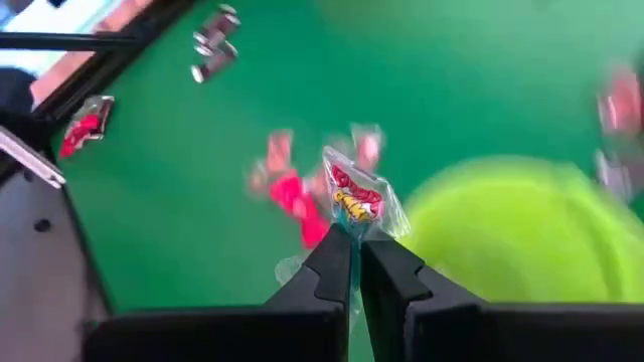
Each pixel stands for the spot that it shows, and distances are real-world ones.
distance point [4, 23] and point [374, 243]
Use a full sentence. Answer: A string stretched from point [4, 23] to point [374, 243] would measure 951 mm.
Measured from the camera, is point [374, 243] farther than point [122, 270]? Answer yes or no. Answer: no
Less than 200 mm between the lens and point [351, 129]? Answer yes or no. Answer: no
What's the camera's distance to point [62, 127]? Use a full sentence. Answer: From the viewpoint of this photo, point [62, 127] is 551 mm away.
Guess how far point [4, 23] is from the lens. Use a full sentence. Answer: In this image, the depth of point [4, 23] is roughly 666 mm.
